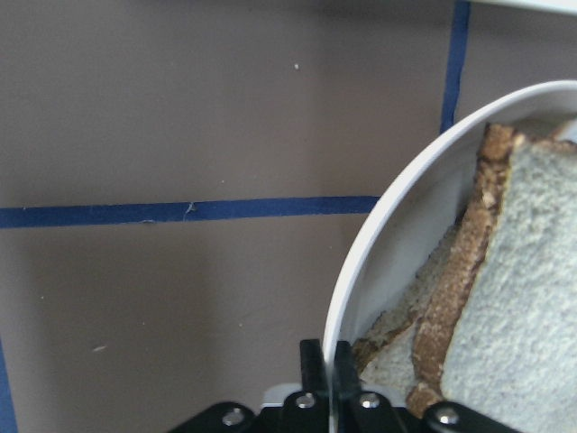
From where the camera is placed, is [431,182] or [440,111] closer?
[431,182]

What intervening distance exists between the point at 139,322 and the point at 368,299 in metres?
0.13

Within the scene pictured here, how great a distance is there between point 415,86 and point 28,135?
7.83 inches

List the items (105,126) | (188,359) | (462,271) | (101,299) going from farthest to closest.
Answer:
1. (188,359)
2. (101,299)
3. (105,126)
4. (462,271)

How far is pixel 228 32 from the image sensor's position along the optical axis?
20.3 centimetres

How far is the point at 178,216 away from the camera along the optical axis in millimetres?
222

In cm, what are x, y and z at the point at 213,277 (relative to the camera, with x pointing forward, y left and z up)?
(23.6, 4.4, -3.3)

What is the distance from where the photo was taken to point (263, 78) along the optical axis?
213 millimetres

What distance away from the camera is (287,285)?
0.25m

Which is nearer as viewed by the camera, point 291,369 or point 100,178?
point 100,178

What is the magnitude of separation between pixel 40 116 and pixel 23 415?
166 mm

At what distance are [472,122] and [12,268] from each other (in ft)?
0.74

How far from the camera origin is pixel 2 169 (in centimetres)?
19.7

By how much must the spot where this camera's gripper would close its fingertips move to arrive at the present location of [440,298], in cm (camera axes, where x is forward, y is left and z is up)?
(0.5, -4.6, 2.6)

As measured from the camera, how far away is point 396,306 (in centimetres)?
17.7

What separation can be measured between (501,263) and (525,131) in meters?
0.06

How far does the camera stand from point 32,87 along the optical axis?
0.19m

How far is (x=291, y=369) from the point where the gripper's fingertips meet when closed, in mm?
113

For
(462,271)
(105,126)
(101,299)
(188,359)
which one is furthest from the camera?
(188,359)

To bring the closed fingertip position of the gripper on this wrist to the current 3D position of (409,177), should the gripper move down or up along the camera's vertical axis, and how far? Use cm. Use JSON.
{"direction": "up", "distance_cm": 7.3}

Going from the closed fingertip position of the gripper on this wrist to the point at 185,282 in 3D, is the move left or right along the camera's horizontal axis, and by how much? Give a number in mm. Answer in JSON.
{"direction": "left", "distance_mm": 71}

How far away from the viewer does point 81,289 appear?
0.725 ft

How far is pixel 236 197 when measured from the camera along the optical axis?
0.23 metres

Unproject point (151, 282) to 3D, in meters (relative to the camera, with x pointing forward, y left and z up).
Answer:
(0.229, 0.076, -0.035)

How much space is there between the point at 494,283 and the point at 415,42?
0.14 meters

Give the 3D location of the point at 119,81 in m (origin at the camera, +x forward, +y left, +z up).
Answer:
(0.198, 0.081, 0.065)

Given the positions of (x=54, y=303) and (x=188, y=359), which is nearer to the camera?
(x=54, y=303)
